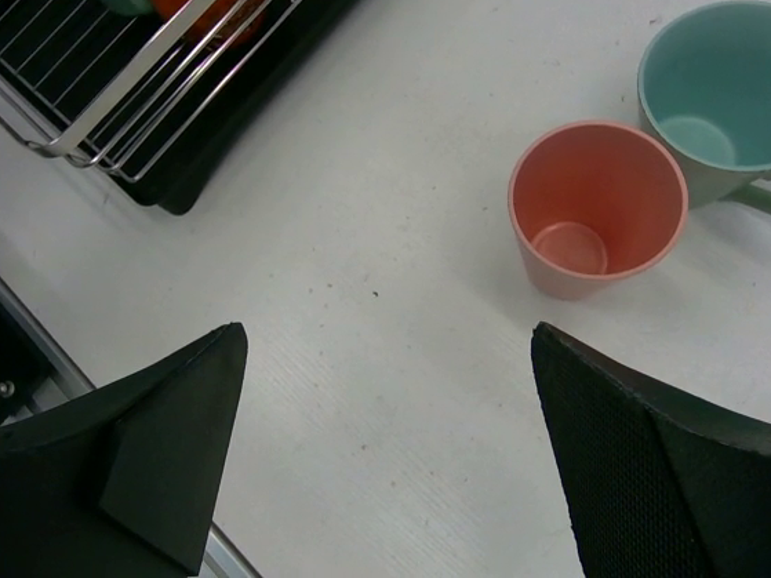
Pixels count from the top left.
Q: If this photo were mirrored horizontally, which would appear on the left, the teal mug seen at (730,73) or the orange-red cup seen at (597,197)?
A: the teal mug
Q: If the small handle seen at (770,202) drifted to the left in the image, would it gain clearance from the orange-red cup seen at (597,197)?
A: no
